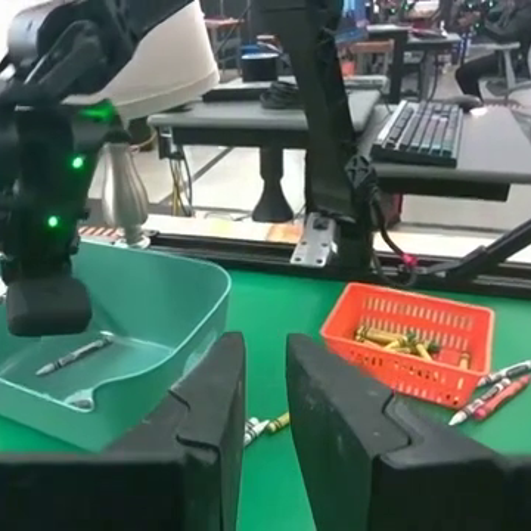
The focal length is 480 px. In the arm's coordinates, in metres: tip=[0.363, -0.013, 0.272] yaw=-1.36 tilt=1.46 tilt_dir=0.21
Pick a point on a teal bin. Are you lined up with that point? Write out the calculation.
Teal bin: pixel (157, 292)
Spot straight below the gripper: below the picture
Error right in the picture: about -0.089 m
Error up in the picture: about 0.379 m
Picture right, in the arm's axes = (cos(yaw), sin(yaw)) = (cos(-1.36), sin(-1.36)) = (0.209, -0.978)
Picture up, in the arm's axes = (-sin(yaw), cos(yaw)) = (0.978, 0.209)
Move = error right * picture right + error up * picture up = -0.089 * (0.209, -0.978) + 0.379 * (0.978, 0.209) = (0.352, 0.166) m
Target = tip + move = (0.363, -0.013) + (0.352, 0.166) = (0.715, 0.153) m
Length of the move = sqrt(0.352^2 + 0.166^2) = 0.389 m
Lined up (within 0.02 m)? 0.389 >= 0.02, so no
